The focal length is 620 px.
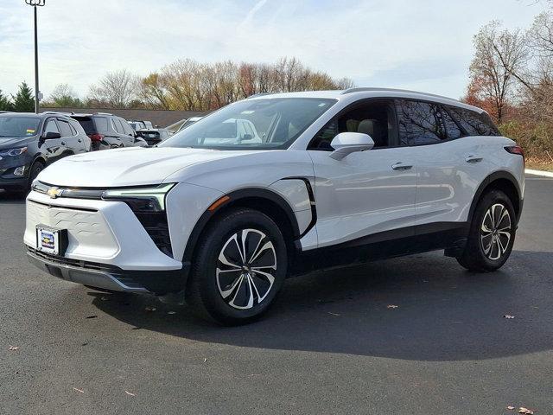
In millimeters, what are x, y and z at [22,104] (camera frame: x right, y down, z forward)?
(-23338, -9502, 57094)

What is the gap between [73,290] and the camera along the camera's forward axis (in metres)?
5.29

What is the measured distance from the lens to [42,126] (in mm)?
12820

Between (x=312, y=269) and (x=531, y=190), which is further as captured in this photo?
(x=531, y=190)

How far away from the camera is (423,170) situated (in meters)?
5.55

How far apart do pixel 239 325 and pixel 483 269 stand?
3.12m

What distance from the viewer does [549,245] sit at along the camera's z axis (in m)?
8.05

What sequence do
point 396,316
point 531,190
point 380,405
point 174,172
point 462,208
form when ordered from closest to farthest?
point 380,405
point 174,172
point 396,316
point 462,208
point 531,190

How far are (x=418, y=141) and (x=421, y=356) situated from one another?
237cm

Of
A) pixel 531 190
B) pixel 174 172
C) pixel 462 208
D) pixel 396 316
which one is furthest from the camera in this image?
pixel 531 190

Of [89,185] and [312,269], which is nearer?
[89,185]

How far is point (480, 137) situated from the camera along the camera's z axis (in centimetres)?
632

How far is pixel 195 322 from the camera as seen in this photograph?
4.50 metres

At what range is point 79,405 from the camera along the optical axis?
3.13 meters

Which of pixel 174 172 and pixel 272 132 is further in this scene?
pixel 272 132

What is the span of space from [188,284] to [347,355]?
1.15m

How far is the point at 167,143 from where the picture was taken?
5496 millimetres

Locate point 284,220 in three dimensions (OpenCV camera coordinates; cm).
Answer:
(6, 9, 466)

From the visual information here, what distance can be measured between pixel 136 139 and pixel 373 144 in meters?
15.1

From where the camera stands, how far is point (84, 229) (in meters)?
4.07

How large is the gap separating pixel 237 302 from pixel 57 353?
48.5 inches

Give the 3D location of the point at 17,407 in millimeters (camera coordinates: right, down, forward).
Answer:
(-1293, 999, 3100)

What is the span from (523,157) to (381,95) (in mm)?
2028
